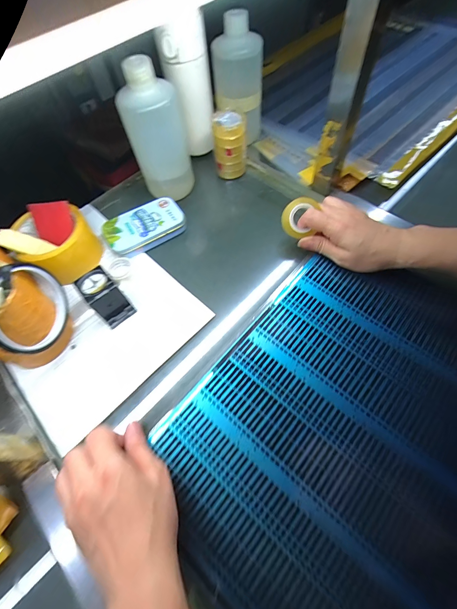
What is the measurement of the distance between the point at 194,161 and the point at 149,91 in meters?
0.176

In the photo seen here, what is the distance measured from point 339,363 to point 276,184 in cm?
29.8

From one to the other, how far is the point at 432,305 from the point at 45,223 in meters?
0.490

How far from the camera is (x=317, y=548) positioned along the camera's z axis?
0.235m

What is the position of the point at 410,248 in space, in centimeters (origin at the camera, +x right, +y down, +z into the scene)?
(20.1, -6.2, 31.2)

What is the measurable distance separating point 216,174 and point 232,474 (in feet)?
1.408

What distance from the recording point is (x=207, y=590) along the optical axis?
0.746 ft

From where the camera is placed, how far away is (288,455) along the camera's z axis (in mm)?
267

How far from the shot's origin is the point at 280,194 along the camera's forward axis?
0.441m

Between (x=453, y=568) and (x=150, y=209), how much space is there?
48.9 centimetres

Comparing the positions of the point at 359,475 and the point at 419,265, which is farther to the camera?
the point at 419,265

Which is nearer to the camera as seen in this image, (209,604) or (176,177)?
(209,604)

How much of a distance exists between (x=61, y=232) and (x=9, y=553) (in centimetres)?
33.0

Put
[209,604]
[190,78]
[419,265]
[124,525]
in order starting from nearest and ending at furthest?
[124,525], [209,604], [419,265], [190,78]

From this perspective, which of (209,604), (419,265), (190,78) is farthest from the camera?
(190,78)

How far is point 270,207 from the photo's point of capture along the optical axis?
44.8cm

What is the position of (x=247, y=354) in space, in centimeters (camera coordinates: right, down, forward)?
(2.1, 5.5, 31.4)

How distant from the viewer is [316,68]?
0.443m

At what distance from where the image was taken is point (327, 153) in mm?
374

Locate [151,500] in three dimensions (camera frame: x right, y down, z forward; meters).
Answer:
(-0.058, 0.147, 0.215)

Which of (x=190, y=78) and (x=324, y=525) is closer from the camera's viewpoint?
(x=324, y=525)

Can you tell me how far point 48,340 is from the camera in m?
0.298

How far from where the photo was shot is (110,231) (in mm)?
390
